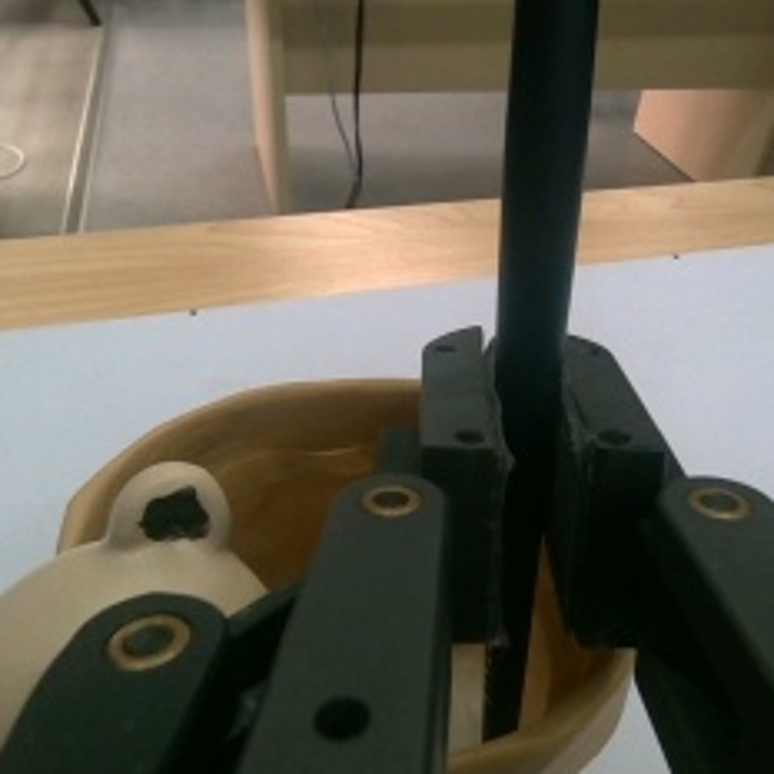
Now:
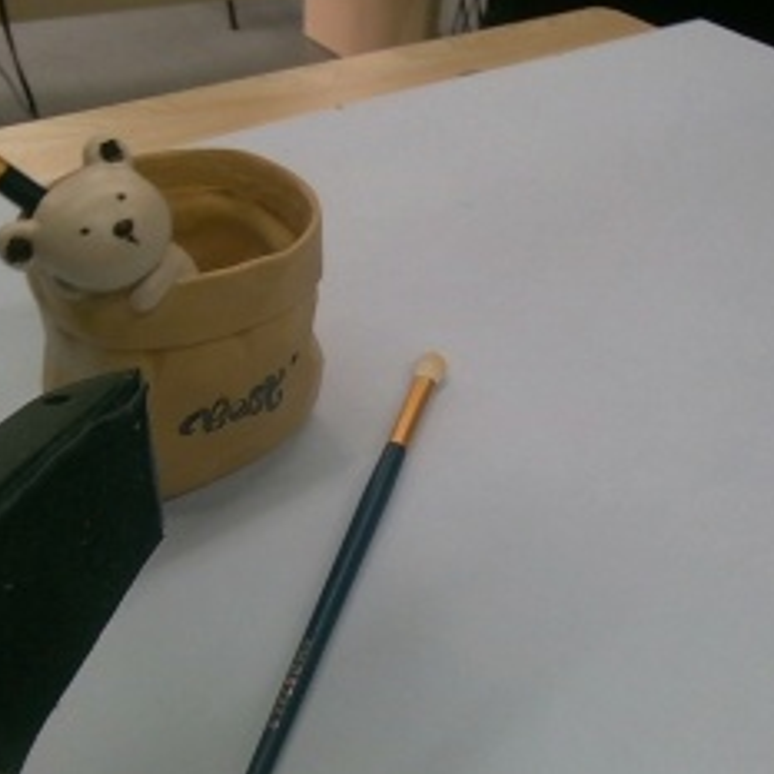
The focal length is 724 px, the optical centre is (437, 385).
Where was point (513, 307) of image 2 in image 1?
out of view
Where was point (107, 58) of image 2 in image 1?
[439, 131]
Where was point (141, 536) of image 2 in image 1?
on the gripper
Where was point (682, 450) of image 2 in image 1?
out of view
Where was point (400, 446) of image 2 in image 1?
out of view
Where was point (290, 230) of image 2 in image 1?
hidden
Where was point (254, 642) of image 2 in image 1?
out of view
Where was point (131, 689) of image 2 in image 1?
out of view
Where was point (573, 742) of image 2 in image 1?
out of view
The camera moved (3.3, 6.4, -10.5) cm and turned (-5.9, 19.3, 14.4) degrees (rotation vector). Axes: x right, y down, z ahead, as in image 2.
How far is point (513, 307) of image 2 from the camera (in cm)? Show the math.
Match in image 1: out of view, so can't triangulate
Depth by eye: about 30.8 cm
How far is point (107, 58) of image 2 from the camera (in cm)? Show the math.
Match in image 1: (439, 131)
Lens distortion: small
With the camera's turn undone = (439, 131) rotated by (5.9, -19.3, -14.4) degrees = (99, 62)
Shift in x = 99 - 107 = -8 px, too small to triangulate
Depth by eye: about 200.2 cm
